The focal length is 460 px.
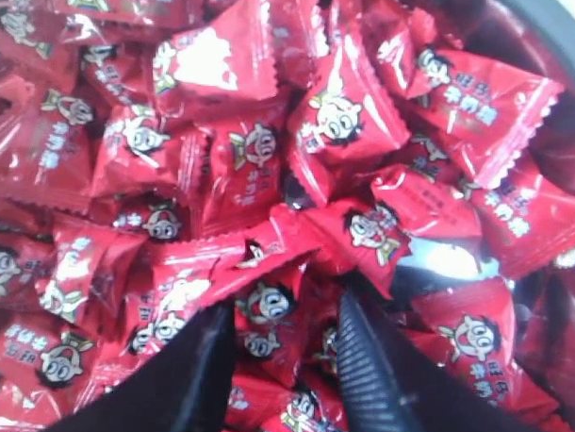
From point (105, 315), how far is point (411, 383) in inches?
4.00

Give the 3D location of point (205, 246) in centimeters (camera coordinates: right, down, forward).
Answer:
(-2.6, 1.0, 14.8)

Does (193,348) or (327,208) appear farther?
(327,208)

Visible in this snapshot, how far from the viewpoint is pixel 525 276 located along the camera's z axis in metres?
0.14

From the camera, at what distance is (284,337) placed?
144 millimetres

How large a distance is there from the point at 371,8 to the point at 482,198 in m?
0.06

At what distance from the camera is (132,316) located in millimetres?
147

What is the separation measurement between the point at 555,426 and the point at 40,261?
0.15m

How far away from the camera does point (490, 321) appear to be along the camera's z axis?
139mm

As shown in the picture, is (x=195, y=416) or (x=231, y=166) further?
(x=231, y=166)

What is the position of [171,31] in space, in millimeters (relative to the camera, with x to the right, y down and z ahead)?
(-31, -50, 124)

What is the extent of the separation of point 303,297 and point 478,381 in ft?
0.18

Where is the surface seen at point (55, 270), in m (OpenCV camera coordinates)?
(-0.068, 0.016, 0.139)

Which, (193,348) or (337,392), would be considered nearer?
(193,348)

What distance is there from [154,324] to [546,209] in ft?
0.37

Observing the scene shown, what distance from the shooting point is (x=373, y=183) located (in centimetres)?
12.6

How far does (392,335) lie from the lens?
93 millimetres

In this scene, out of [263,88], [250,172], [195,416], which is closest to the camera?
[195,416]

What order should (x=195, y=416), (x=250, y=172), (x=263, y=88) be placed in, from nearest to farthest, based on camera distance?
(x=195, y=416), (x=263, y=88), (x=250, y=172)

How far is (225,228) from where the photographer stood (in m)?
0.15

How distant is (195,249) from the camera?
0.15m

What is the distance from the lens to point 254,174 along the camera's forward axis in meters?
0.14

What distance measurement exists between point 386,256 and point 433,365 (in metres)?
0.04
